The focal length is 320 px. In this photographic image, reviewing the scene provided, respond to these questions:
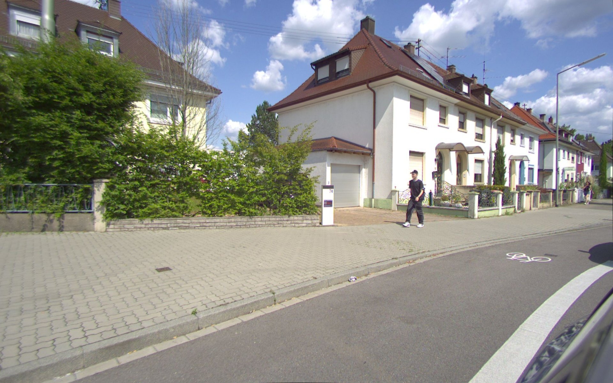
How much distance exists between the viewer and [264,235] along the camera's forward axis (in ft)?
24.7

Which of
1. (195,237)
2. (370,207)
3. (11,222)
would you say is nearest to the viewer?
(195,237)

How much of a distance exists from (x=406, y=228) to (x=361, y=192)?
7208mm

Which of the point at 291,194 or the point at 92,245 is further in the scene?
the point at 291,194

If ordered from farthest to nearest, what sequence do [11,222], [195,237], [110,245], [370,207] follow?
1. [370,207]
2. [11,222]
3. [195,237]
4. [110,245]

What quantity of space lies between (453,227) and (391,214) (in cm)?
304

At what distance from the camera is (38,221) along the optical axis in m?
7.62

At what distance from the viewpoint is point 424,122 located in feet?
56.9

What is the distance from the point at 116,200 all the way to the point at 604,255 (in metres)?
11.3

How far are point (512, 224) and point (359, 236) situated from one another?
6752 mm

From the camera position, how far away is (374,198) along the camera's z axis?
52.9ft

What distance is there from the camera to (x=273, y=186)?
9199 mm

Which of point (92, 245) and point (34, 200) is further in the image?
point (34, 200)

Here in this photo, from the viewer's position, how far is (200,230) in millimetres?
8048

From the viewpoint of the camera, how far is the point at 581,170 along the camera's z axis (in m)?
44.1

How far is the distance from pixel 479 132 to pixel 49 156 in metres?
23.8

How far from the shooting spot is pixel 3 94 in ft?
23.3

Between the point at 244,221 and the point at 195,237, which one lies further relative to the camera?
the point at 244,221

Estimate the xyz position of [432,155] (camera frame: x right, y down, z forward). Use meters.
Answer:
(7.28, -1.75, 17.74)

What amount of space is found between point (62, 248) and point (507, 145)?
95.0ft

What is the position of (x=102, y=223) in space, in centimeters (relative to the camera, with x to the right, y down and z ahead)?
(-492, 85, 778)

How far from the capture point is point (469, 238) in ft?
27.9

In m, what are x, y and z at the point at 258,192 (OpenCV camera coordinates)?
(-1.23, 0.14, 8.90)
